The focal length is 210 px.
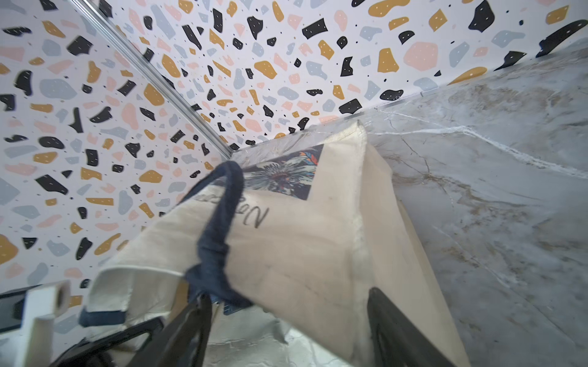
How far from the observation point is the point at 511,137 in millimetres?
283

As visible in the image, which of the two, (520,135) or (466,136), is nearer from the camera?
(520,135)

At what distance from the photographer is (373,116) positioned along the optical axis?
471mm

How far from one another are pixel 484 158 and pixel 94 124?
0.857m

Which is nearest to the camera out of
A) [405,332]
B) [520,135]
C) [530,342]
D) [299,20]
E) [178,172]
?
[405,332]

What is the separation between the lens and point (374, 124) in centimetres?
45.5

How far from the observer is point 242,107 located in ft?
2.191

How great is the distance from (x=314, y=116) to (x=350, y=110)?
0.336 ft

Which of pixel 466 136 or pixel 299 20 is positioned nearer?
pixel 466 136

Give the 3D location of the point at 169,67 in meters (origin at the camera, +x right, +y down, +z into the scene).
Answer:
(-0.371, -0.332, 0.635)

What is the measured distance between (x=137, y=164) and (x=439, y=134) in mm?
770

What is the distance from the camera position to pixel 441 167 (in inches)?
12.34

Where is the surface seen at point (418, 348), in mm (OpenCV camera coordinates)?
(39, 47, 63)

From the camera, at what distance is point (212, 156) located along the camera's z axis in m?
0.811

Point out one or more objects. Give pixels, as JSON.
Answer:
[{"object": "navy fabric strap handle", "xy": [220, 228]}]

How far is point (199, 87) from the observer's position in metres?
0.660

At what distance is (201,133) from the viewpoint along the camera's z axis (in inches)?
30.94

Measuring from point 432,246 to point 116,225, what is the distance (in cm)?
74.1
